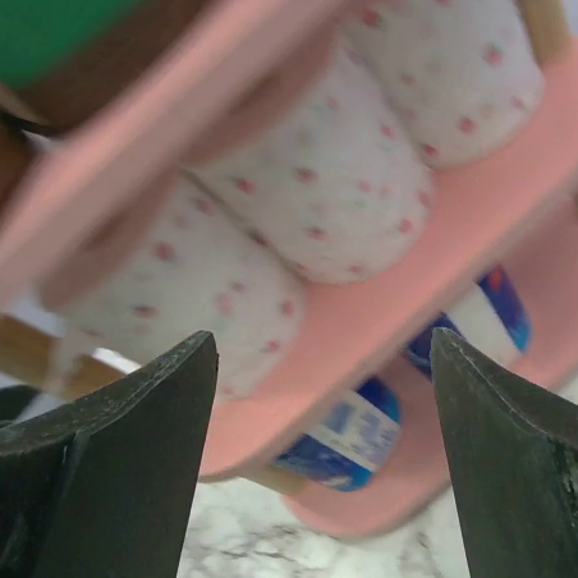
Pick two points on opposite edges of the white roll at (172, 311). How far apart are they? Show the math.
True size: about 9.1 cm
Edges: (129, 358), (244, 234)
Size in the image = sqrt((244 - 129)^2 + (358 - 234)^2) = 169 px
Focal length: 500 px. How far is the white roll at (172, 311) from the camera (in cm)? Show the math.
Distance from the camera = focal length * true size / size in the image = 500 * 9.1 / 169 = 26.9 cm
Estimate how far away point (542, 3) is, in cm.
29.5
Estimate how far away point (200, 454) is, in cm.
12.9
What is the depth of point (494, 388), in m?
0.095
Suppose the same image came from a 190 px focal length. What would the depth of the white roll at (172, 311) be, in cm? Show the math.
Distance from the camera = focal length * true size / size in the image = 190 * 9.1 / 169 = 10.2 cm
